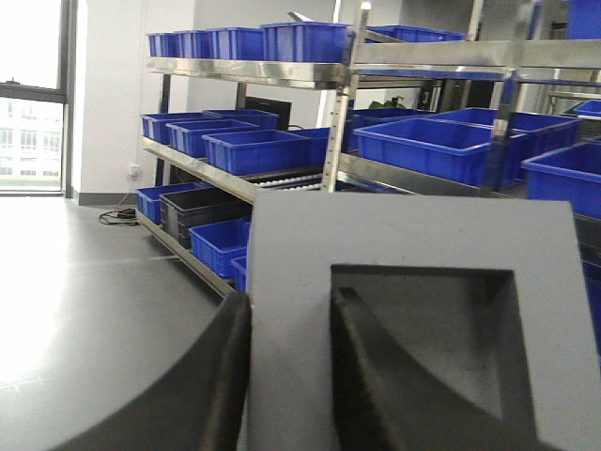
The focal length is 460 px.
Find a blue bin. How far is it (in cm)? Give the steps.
Position in the image: (291, 41)
Edge pixels: (303, 61), (304, 22)
Span in the image = sqrt((304 - 303)^2 + (61 - 22)^2) = 39 px
Real span ≈ 14.2 cm
Distance = focal length * real span / span in the image = 460 * 14.2 / 39 = 167.5 cm
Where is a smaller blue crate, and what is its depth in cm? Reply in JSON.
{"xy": [564, 174], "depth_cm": 113.5}
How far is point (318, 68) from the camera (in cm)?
177.8
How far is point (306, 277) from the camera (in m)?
0.109
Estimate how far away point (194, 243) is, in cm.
258.8
